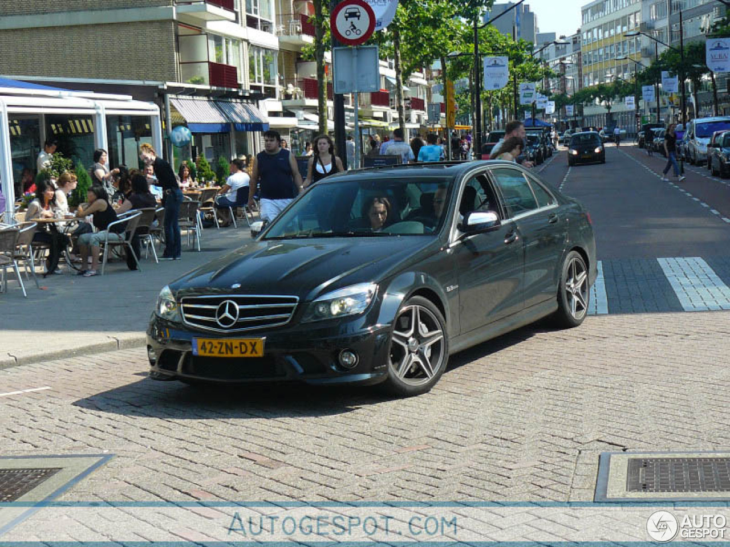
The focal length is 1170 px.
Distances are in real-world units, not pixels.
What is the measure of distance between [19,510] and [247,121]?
152 feet

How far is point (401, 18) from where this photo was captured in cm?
4622

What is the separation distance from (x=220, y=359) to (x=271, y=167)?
7.47 metres

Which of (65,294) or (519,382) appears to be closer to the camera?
(519,382)

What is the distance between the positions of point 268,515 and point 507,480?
114cm

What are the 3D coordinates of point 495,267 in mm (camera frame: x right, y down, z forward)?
(950, -43, 8477)

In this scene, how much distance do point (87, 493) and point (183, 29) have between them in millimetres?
42608

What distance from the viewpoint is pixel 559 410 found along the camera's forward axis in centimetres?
679

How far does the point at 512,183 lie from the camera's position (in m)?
9.36

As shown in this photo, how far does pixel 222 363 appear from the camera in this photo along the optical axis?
23.5 ft

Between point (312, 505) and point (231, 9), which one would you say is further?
point (231, 9)

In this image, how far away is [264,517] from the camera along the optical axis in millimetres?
4930

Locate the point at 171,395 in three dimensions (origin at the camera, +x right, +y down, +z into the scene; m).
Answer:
(-1.31, 0.83, 7.92)

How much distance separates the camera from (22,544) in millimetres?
4668

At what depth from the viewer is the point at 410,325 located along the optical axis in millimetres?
7418

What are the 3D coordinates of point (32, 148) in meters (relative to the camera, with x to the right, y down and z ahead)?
(-8.40, -3.16, 29.47)

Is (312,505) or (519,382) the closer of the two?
(312,505)

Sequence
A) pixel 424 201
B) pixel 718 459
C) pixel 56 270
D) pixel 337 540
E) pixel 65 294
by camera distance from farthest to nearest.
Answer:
1. pixel 56 270
2. pixel 65 294
3. pixel 424 201
4. pixel 718 459
5. pixel 337 540

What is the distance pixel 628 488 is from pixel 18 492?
9.30 feet

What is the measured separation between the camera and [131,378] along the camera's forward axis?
8688 millimetres

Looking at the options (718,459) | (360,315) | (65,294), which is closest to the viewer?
(718,459)

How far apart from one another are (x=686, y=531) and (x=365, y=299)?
9.86 ft

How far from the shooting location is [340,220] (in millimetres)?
8414
